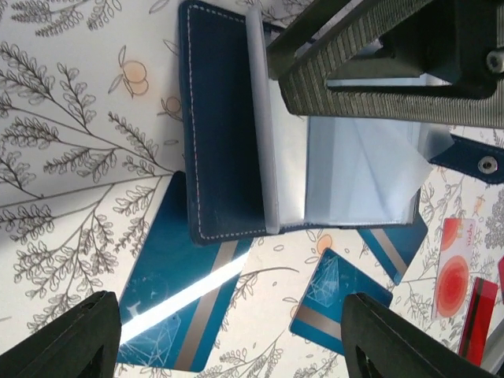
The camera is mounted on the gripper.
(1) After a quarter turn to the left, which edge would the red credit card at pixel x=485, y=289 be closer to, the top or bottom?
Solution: top
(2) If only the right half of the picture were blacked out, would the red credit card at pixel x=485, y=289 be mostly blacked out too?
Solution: yes
